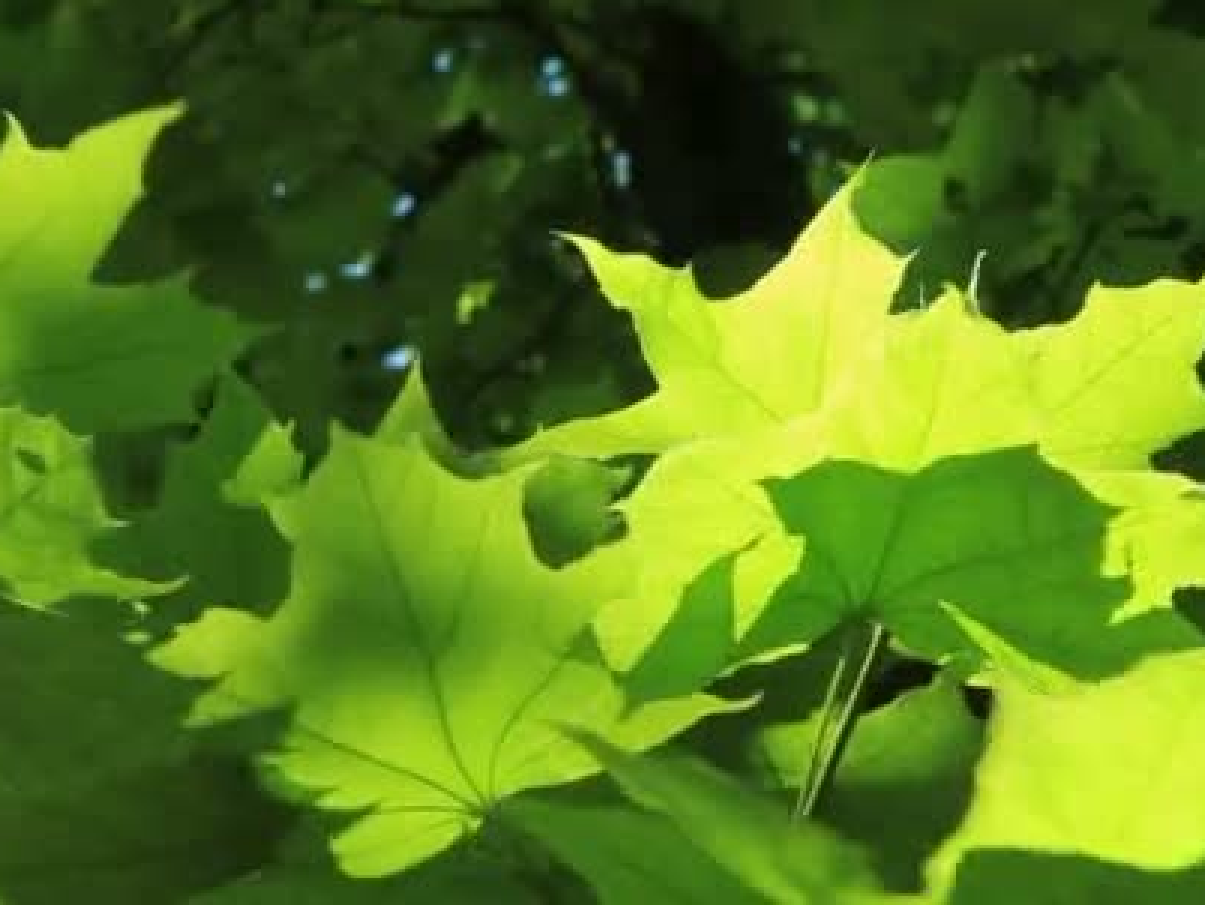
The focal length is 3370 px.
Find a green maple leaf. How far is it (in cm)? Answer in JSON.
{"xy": [415, 654], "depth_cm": 73.2}
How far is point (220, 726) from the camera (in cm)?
74.7
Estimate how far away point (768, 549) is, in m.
0.761
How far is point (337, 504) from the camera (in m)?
0.726
